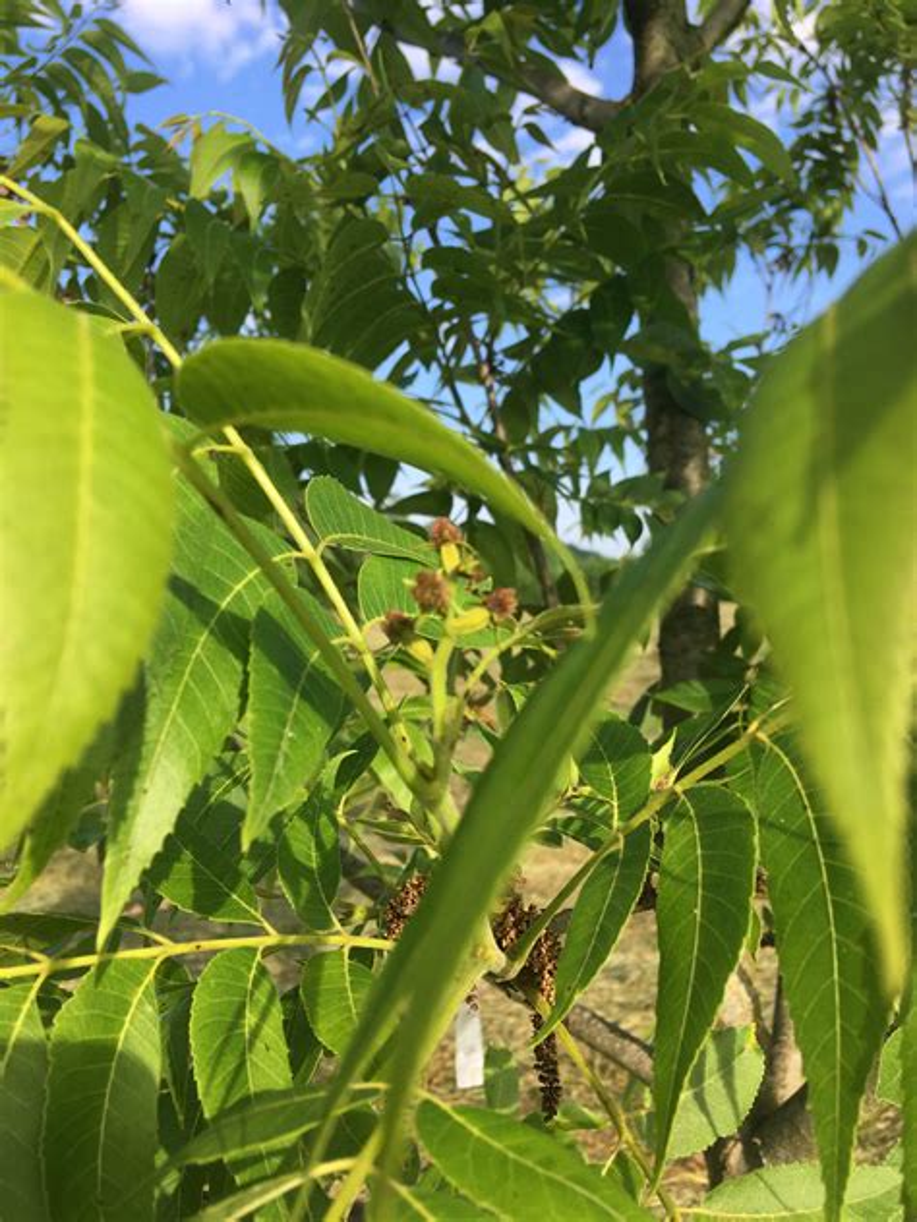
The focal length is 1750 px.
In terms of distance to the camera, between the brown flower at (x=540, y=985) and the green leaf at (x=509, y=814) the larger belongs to the brown flower.
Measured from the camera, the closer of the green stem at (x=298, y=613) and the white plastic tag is the green stem.
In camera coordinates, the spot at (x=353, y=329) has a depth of 0.939 m.
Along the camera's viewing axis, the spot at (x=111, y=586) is 0.340 m out.
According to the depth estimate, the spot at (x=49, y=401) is 0.347 m from the camera.
